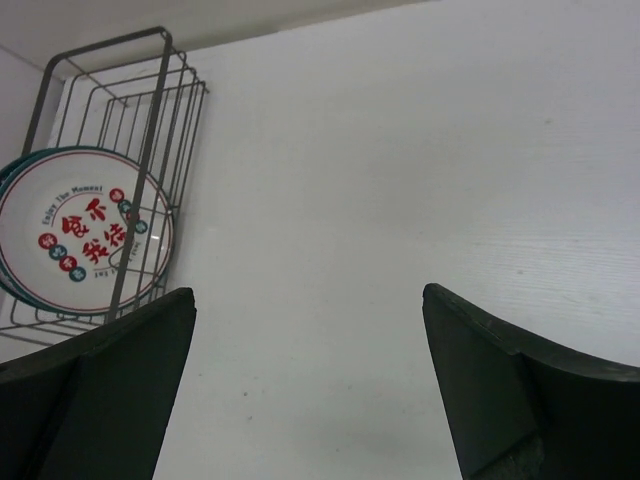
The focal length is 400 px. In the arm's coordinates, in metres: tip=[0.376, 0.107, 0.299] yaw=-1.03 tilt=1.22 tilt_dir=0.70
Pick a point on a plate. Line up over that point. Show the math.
Plate: pixel (65, 202)
Where the gripper would land: (432, 339)
Offset right in the picture ≈ -0.368 m
Offset up in the picture ≈ 0.156 m
Picture right, in the arm's axes = (cos(yaw), sin(yaw)) = (cos(-1.03), sin(-1.03)) = (0.515, -0.857)
Picture up, in the arm's axes = (-sin(yaw), cos(yaw)) = (0.857, 0.515)
Move = offset right × picture right + offset up × picture up = -0.368 × (0.515, -0.857) + 0.156 × (0.857, 0.515) = (-0.056, 0.396) m
Target = tip + move = (0.376, 0.107) + (-0.056, 0.396) = (0.320, 0.503) m
Distance to move = √((-0.056)² + 0.396²) = 0.400 m
Lined up before moving (within 0.02 m)? 0.400 ≥ 0.02, so no
